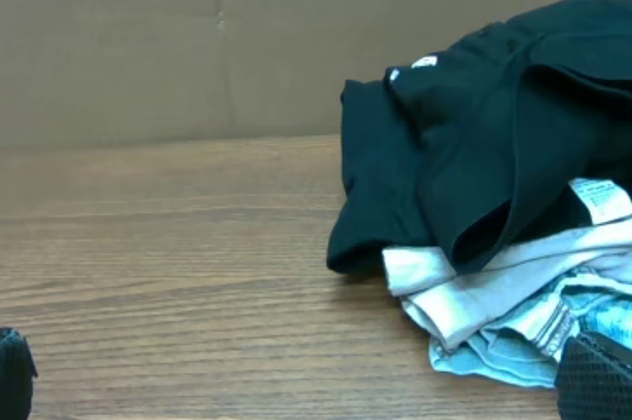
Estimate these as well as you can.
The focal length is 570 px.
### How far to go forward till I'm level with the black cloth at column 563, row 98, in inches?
8.3 inches

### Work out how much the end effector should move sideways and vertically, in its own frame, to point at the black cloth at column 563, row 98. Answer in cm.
14.1 centimeters right and 2.5 centimeters down

